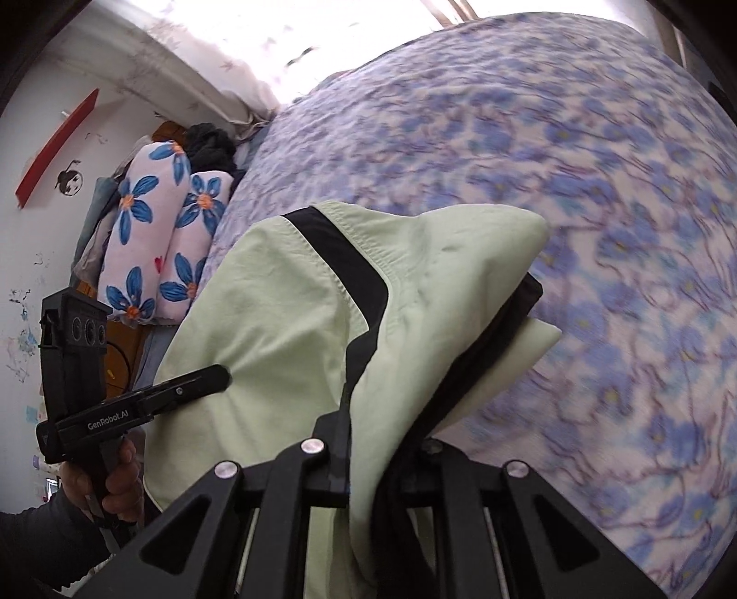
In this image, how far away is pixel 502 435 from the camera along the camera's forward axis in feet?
0.72

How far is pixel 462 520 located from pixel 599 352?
9.24 inches

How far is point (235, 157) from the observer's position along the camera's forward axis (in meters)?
1.07

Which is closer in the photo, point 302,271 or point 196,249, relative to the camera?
point 302,271

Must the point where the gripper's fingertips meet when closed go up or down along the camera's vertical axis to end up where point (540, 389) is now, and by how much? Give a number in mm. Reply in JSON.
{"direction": "down", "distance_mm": 29}

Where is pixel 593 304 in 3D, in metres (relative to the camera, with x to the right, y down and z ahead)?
(0.209, -0.012, 0.202)

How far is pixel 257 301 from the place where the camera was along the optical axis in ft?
0.67

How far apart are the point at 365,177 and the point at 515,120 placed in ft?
0.92

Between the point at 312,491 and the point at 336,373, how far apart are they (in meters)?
0.09

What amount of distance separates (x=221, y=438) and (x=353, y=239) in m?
0.17

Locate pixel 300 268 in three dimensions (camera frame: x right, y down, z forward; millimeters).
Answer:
(-52, -36, 205)

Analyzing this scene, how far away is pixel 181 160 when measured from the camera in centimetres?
70.0

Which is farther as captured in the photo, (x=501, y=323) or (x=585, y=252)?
(x=585, y=252)

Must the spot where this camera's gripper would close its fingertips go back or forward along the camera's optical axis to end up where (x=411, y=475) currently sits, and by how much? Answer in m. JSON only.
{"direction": "back", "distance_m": 0.058}

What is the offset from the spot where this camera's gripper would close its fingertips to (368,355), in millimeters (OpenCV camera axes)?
(-2, -18, 3)

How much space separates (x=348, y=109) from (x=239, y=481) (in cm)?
82.9

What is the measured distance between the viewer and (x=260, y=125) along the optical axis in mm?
1064

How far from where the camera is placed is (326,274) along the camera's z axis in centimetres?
19.6

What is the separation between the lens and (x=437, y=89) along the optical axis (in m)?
0.41

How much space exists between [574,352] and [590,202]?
0.570 feet

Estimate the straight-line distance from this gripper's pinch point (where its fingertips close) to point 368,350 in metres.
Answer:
0.02

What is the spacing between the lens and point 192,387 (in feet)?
0.53

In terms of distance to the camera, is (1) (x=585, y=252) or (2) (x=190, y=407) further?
(1) (x=585, y=252)

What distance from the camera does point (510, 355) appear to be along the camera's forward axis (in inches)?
3.65

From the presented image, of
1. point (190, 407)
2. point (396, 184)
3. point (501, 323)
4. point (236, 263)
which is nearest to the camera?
point (501, 323)

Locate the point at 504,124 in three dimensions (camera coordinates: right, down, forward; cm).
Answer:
(20.6, -29.5, 32.1)

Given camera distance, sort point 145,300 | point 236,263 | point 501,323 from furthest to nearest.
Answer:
point 145,300, point 236,263, point 501,323
